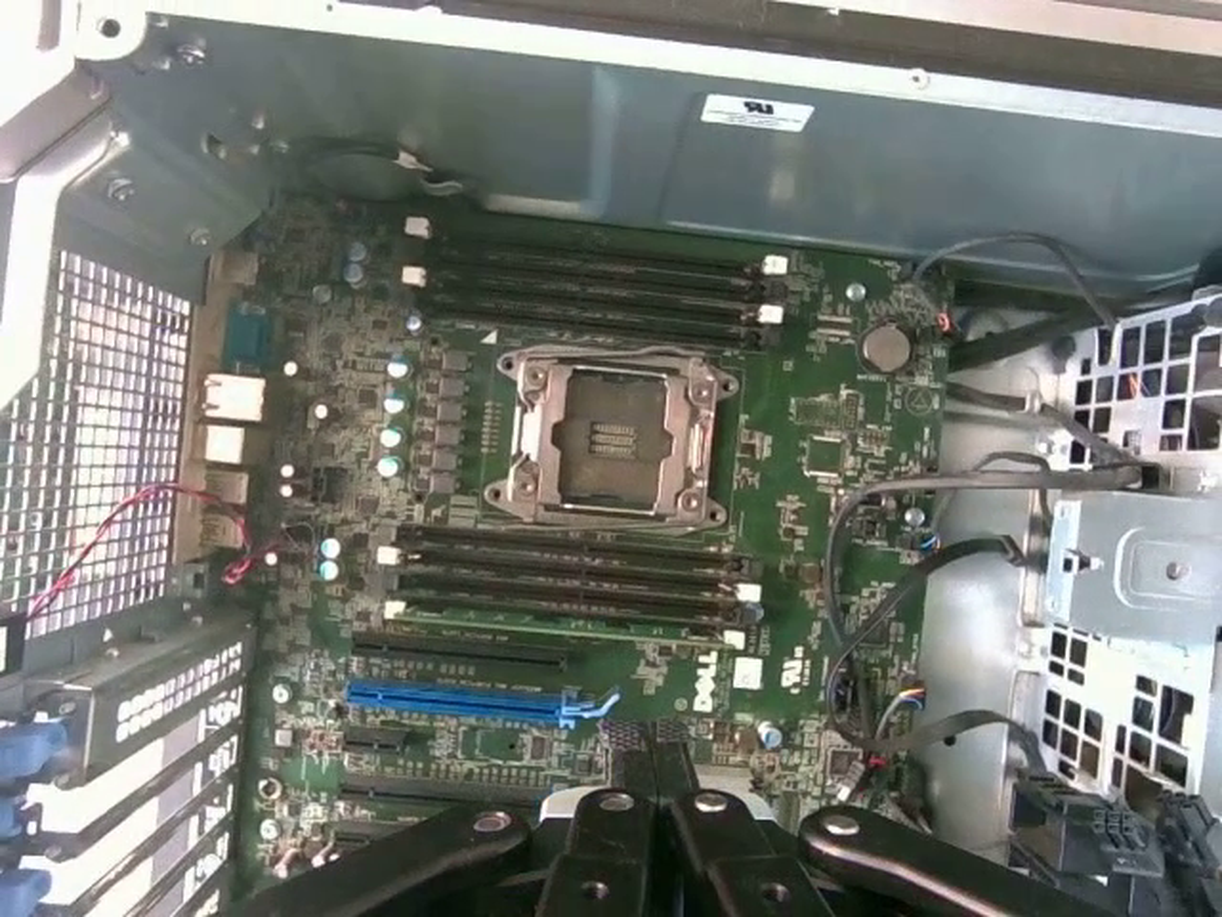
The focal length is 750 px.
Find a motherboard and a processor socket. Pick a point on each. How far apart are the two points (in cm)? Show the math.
Motherboard: pixel (548, 457), depth: about 31.7 cm
Processor socket: pixel (613, 428), depth: about 32.4 cm
Difference in the image plane: about 3.0 cm
Depth difference = 32.4 - 31.7 = 0.7 cm
Straight-line distance = sqrt(difference in the image plane^2 + depth difference^2) = sqrt(3.0^2 + 0.7^2) = 3.1 cm
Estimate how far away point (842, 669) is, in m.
0.33
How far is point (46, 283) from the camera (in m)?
0.19
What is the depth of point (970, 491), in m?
0.34
